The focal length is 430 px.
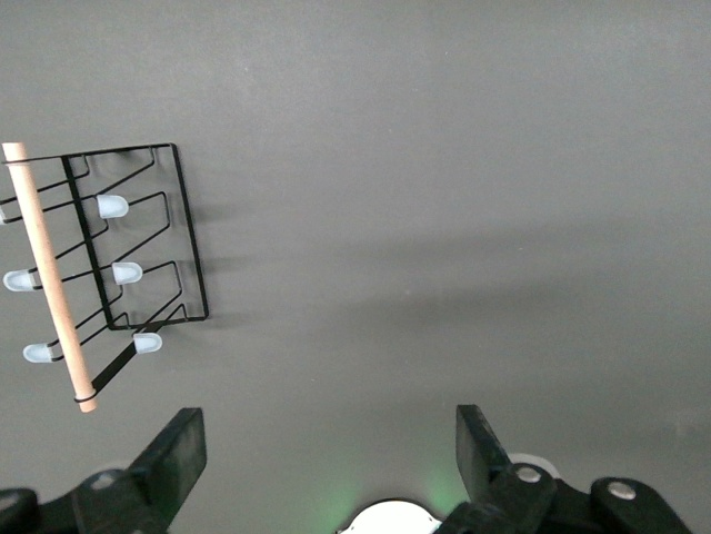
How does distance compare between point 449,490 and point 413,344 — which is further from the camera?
point 449,490

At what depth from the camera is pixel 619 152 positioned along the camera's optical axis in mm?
526

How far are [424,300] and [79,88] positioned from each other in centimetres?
48.0

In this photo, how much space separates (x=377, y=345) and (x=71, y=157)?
1.443 feet

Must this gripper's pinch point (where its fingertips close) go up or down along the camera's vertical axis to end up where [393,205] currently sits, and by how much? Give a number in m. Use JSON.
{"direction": "up", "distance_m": 0.144}

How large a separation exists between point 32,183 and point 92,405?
204 millimetres

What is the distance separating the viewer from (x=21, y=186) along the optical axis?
1.057 ft

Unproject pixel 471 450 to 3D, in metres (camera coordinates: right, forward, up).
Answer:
(0.034, 0.129, -0.054)

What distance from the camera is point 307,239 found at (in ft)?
1.777

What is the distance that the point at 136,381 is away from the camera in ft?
1.931

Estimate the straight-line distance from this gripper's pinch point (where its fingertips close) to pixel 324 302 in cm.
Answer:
40.4

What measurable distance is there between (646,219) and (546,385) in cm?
26.0

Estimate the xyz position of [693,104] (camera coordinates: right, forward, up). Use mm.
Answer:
(403, 514, 202)

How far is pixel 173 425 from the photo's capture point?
0.445 ft

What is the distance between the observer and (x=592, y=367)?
0.609 meters

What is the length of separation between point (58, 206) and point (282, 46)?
1.035 ft

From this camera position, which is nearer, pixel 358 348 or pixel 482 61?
pixel 482 61

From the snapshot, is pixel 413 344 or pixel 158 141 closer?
pixel 158 141

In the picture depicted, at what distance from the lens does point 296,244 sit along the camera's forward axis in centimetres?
54.3

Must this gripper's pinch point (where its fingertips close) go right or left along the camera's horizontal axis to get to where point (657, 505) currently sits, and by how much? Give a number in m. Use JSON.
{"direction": "right", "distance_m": 0.075}

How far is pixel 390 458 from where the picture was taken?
0.640 metres

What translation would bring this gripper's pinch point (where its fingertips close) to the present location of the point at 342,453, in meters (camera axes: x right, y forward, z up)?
(-0.014, 0.469, -0.205)

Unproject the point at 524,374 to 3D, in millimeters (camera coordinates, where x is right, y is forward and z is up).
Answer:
(235, 608, -145)

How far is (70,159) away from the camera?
502 mm

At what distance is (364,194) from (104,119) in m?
0.313
